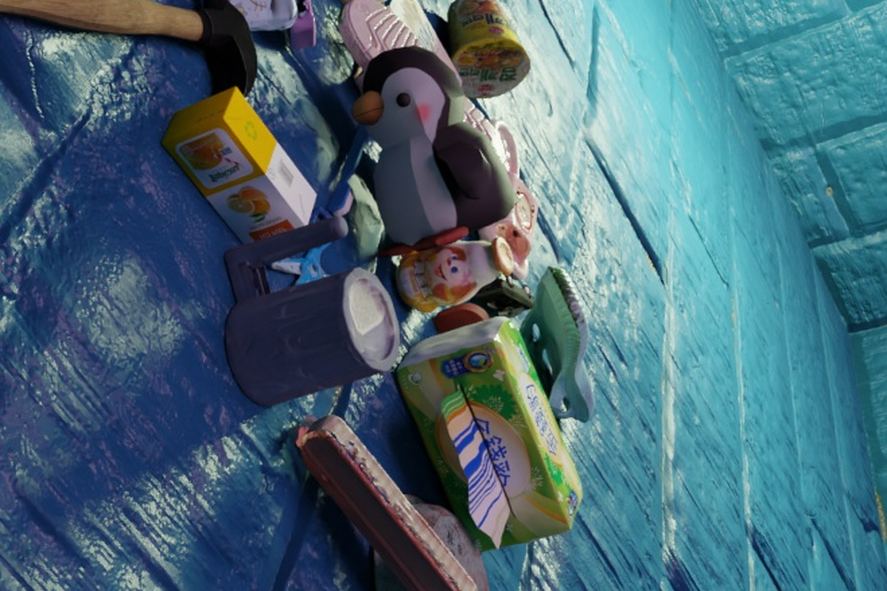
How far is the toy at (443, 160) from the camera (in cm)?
115.1
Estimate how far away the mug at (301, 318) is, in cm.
92.1
